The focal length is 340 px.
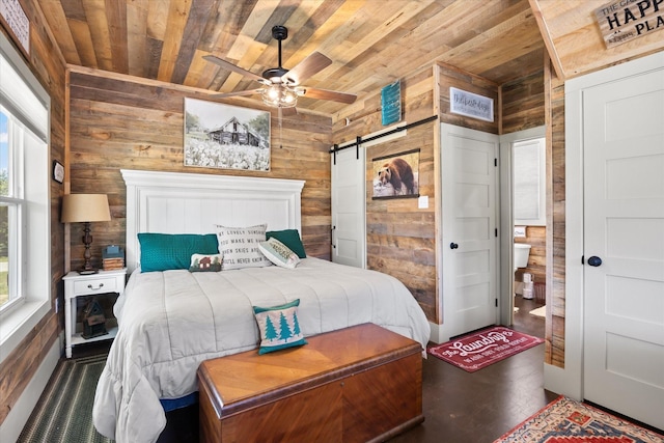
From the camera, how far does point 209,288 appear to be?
2.27m

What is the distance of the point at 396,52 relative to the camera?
301cm

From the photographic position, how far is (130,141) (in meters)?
3.56

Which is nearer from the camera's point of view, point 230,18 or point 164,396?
point 164,396

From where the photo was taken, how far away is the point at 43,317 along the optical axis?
92.2 inches

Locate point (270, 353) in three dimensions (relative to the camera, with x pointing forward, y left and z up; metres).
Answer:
(1.82, 0.33, -0.70)

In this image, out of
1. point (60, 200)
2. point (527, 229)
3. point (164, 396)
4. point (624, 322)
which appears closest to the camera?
point (164, 396)

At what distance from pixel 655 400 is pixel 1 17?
398 centimetres

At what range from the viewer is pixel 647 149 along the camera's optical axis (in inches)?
75.5

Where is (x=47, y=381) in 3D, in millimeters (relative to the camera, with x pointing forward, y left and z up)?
(2391, 2001, -1123)

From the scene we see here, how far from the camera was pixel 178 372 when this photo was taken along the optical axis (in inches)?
67.4

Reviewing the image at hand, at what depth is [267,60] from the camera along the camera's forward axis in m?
3.15

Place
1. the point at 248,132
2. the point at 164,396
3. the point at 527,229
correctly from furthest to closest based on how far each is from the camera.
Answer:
the point at 527,229, the point at 248,132, the point at 164,396

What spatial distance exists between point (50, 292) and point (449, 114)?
364 cm

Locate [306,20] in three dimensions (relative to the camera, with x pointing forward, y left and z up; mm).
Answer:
(2500, 187, 1479)

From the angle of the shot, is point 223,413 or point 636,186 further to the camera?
point 636,186

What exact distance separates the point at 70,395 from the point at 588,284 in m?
3.46

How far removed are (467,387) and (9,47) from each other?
11.0ft

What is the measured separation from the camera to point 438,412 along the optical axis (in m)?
2.06

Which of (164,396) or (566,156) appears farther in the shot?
(566,156)

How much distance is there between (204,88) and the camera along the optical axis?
3852 mm

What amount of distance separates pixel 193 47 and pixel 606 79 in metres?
3.03

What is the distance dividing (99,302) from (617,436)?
162 inches
